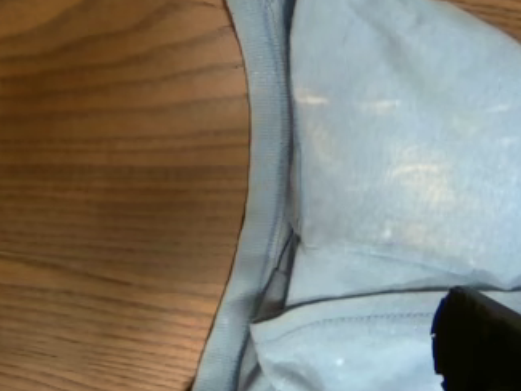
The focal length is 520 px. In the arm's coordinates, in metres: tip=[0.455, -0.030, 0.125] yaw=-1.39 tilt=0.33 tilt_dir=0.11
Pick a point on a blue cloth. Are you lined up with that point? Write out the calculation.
Blue cloth: at (470, 162)
Spot straight below the gripper: (184, 161)
Error right in the picture: about 0.118 m
Error up in the picture: about 0.002 m
Picture right, in the arm's axes = (cos(yaw), sin(yaw)) = (cos(-1.39), sin(-1.39)) = (0.180, -0.984)
Picture up, in the arm's axes = (-sin(yaw), cos(yaw)) = (0.984, 0.180)
Move = error right * picture right + error up * picture up = 0.118 * (0.180, -0.984) + 0.002 * (0.984, 0.180) = (0.023, -0.116) m
Goal = tip + move = (0.455, -0.030) + (0.023, -0.116) = (0.478, -0.146) m
Length of the move = sqrt(0.023^2 + (-0.116)^2) = 0.118 m
Lined up (within 0.02 m)? 0.118 >= 0.02, so no
